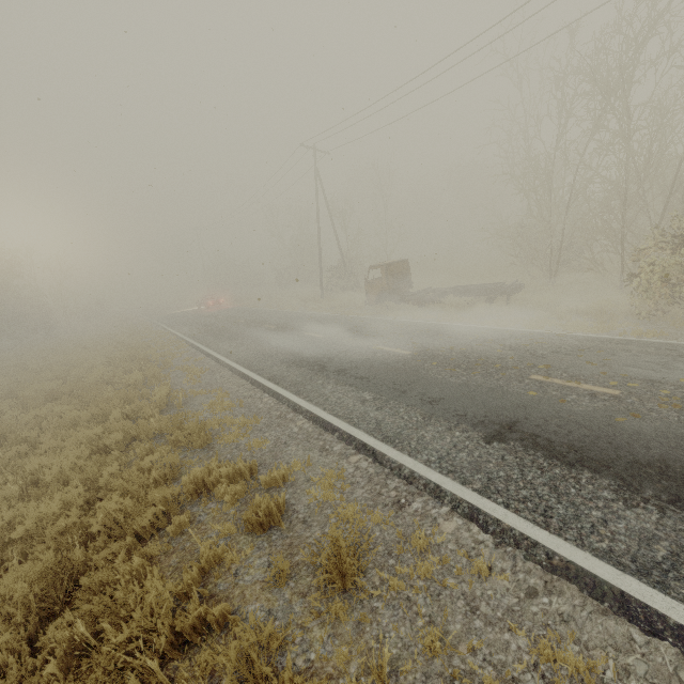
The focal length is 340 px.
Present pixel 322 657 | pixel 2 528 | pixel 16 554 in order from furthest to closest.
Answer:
1. pixel 2 528
2. pixel 16 554
3. pixel 322 657

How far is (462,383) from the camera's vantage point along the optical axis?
24.2ft

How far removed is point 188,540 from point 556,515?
460 cm

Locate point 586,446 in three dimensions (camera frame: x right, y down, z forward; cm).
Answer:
(338, 144, 473)

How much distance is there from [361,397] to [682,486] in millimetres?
5145

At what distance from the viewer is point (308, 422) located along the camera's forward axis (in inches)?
288

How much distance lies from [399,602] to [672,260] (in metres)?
11.1

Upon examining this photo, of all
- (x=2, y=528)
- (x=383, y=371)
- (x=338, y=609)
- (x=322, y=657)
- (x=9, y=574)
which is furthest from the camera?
(x=383, y=371)

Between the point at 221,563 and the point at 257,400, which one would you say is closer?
the point at 221,563

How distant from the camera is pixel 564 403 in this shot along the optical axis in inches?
230

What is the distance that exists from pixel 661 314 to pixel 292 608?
11.7m

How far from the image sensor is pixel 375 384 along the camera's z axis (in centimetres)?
822

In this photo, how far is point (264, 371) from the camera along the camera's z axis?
435 inches

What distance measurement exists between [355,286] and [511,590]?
27.3 m

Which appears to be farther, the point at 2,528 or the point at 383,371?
the point at 383,371

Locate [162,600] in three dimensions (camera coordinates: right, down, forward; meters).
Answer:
(-1.78, 2.57, 3.41)

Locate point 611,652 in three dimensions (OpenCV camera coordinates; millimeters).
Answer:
(2111, 2429, 2676)

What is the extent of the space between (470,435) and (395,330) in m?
7.79

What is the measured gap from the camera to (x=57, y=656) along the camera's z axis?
10.8ft

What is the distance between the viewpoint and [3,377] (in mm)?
17078

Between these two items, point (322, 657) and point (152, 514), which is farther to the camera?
point (152, 514)

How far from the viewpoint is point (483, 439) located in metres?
5.33

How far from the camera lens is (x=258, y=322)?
21.0 metres
